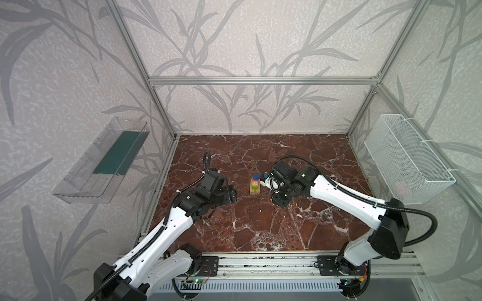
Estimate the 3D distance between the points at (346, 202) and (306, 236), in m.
0.432
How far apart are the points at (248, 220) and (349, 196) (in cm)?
52.8
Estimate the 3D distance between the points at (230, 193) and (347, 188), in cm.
40.4
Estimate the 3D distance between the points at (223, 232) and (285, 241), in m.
0.282
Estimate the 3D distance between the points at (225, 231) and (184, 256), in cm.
24.6
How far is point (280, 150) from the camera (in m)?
1.161
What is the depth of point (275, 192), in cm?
69.9
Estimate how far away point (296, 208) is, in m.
0.917
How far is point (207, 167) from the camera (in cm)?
59.9
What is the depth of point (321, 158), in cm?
112.4
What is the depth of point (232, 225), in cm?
86.2
